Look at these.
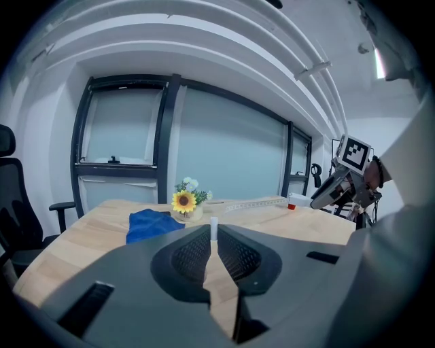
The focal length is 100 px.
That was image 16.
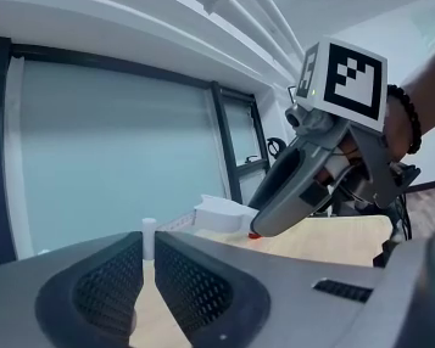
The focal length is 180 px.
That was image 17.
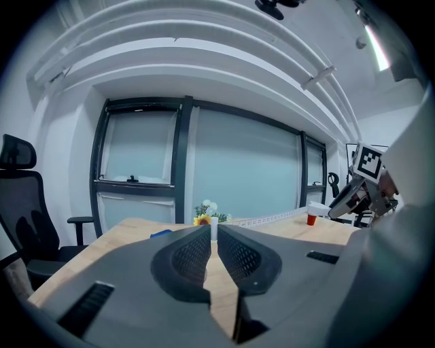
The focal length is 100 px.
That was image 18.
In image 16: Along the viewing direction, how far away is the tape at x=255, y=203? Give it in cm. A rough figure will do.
approx. 68 cm
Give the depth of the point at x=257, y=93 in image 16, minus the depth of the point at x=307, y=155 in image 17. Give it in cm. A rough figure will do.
68 cm
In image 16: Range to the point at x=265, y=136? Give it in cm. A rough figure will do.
approx. 124 cm
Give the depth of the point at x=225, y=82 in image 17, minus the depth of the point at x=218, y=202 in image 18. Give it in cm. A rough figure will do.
79 cm
